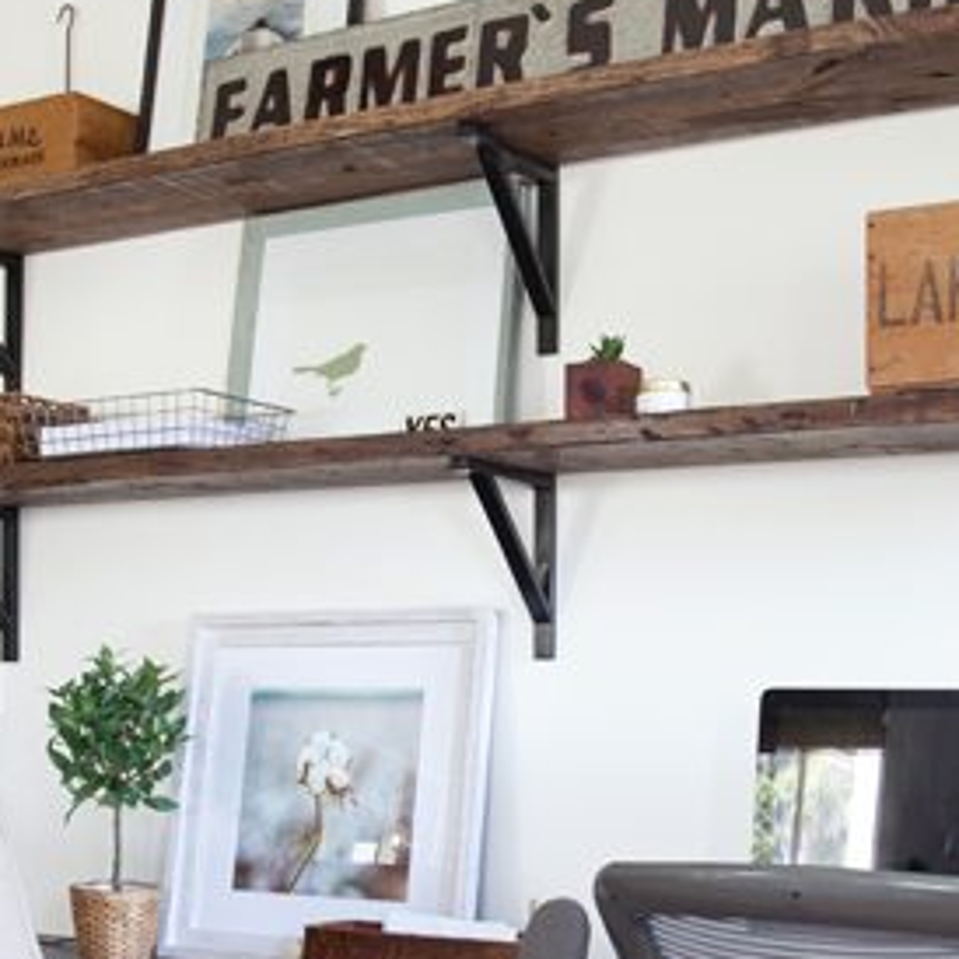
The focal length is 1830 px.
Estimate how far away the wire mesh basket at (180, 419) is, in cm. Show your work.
Opposite edges: (39, 430), (291, 416)
Real size ≈ 37.4 cm
Size in pixels = √((291 - 39)² + (430 - 416)²) = 252 px
Distance from the camera = focal length · real size / size in pixels = 1830 · 37.4 / 252 = 271.6 cm
